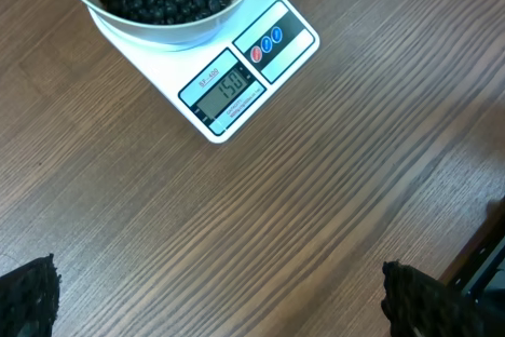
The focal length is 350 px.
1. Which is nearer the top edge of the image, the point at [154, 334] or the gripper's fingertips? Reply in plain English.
The gripper's fingertips are closer to the top edge than the point at [154, 334].
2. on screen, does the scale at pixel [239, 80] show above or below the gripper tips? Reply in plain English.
In the frame, the scale at pixel [239, 80] is above the gripper tips.
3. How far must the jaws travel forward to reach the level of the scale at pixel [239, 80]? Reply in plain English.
Roughly 257 millimeters.
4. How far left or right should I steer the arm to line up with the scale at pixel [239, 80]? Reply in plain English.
Around 9 millimeters right.
